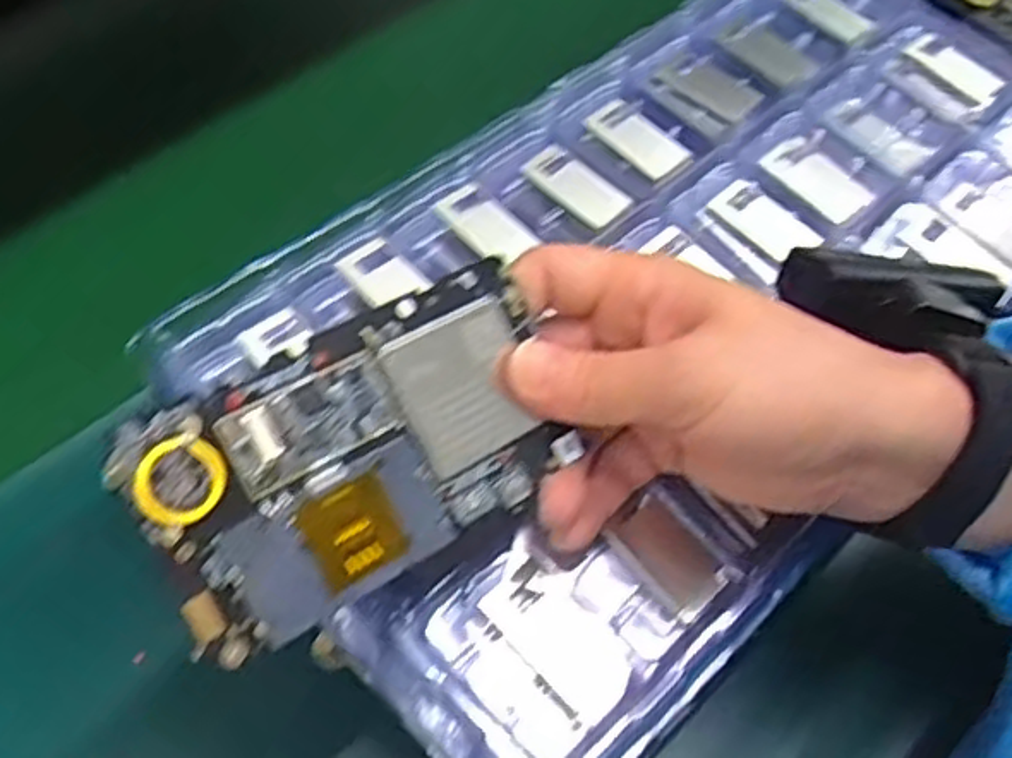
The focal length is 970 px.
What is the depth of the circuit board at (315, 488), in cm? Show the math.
Edges: (131, 510), (531, 322)
Actual span ~ 11.8 cm
Apparent span = sqrt((531 - 131)**2 + (510 - 322)**2) = 442 px
Distance = focal length * actual span / apparent span = 970 * 11.8 / 442 = 25.9 cm
